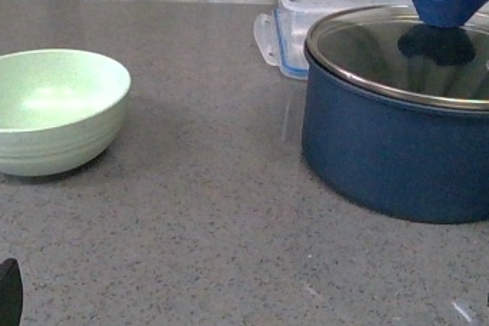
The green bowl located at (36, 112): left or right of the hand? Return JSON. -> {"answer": "left"}
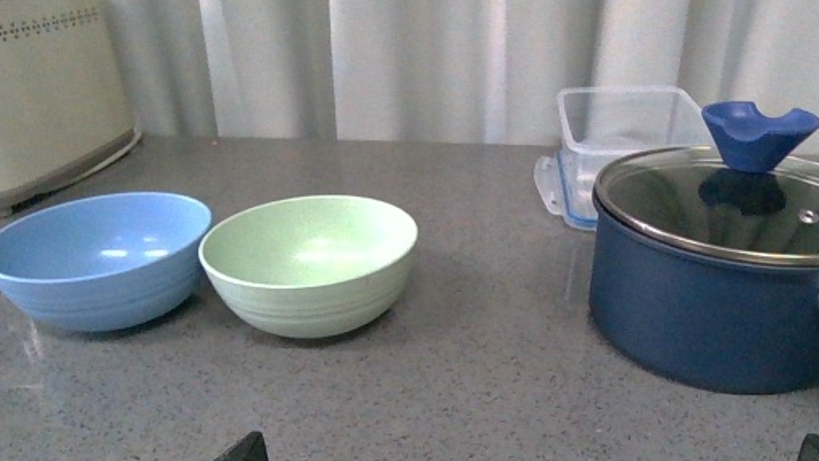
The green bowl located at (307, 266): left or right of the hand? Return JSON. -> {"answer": "left"}
